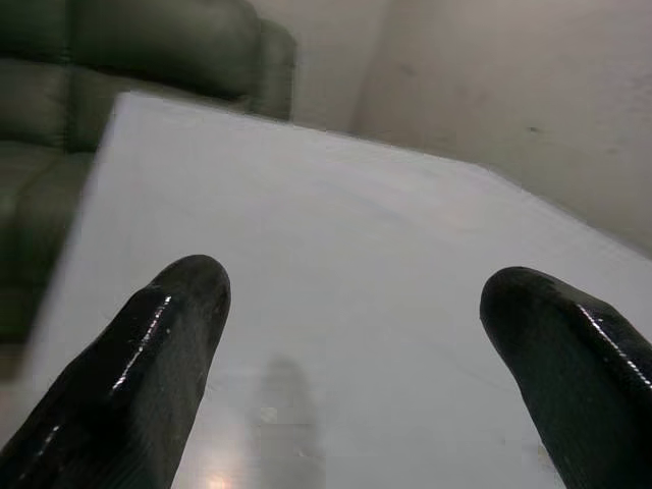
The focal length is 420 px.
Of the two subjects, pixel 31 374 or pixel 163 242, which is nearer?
pixel 31 374

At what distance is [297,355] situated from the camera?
21.7cm

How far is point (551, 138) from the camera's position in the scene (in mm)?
968

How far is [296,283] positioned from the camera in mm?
279

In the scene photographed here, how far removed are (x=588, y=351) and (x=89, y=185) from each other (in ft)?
1.17

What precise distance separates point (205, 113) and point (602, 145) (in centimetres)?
79.8

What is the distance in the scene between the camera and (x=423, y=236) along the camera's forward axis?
0.44 m

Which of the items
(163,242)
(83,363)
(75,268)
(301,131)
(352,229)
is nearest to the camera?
(83,363)

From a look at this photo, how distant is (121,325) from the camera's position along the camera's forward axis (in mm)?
67

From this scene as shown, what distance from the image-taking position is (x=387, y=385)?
0.21 metres

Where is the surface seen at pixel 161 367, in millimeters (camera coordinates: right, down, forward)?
(-27, 19, 65)

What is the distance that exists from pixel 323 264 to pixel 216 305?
0.750ft

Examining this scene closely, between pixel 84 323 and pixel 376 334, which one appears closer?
pixel 84 323

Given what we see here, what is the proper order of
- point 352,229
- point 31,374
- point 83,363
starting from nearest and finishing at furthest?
1. point 83,363
2. point 31,374
3. point 352,229

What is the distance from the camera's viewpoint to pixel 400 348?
247mm

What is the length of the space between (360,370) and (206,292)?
152 millimetres

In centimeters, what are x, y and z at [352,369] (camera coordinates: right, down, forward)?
(1.1, 6.6, 21.9)

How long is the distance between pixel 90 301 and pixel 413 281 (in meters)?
0.23

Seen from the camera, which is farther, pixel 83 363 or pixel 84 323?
pixel 84 323

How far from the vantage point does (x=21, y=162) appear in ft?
3.26

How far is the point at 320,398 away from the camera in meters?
0.19

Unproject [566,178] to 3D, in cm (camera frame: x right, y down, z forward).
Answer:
(52.4, -14.4, 92.9)
